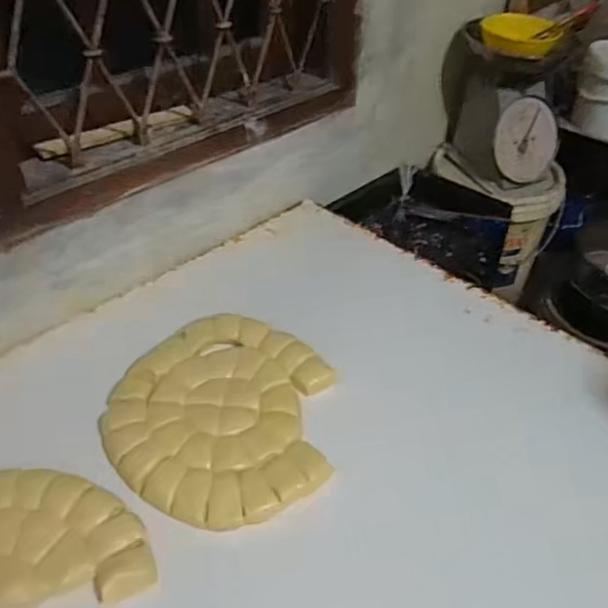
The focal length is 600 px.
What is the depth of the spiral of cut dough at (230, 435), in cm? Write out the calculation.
Endpoints: (107, 457), (326, 458)
Physical span: about 27.9 cm
Span in the image = sqrt((326 - 107)^2 + (458 - 457)^2) = 219 px
Distance from the camera = focal length * physical span / span in the image = 600 * 27.9 / 219 = 76.4 cm
